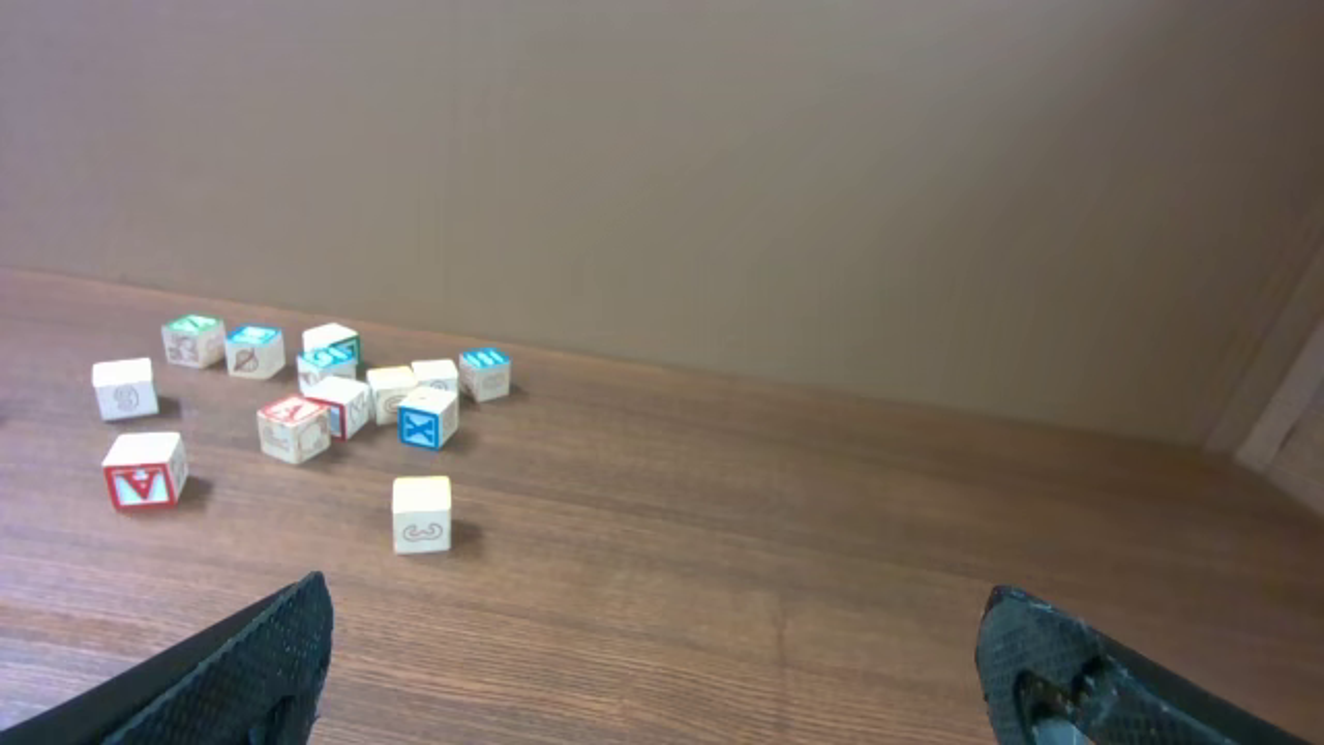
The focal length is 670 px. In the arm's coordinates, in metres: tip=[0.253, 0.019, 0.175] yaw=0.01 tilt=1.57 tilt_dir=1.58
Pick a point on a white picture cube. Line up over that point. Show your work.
White picture cube: at (420, 493)
Spot straight below the gripper: below the picture
Gap right in the picture ~ -0.108 m
Gap up in the picture ~ 0.233 m
Picture right, in the arm's axes = (cos(yaw), sin(yaw)) = (cos(0.01), sin(0.01)) = (1.000, 0.010)
Picture up, in the arm's axes = (-sin(yaw), cos(yaw)) = (-0.010, 1.000)
Move = gap right * picture right + gap up * picture up = -0.108 * (1.000, 0.010) + 0.233 * (-0.010, 1.000) = (-0.110, 0.232) m
Goal = tip + move = (0.253, 0.019) + (-0.110, 0.232) = (0.143, 0.251) m
Distance to move = sqrt((-0.110)**2 + 0.232**2) = 0.257 m
Lined up already (within 0.02 m)? 0.257 >= 0.02, so no
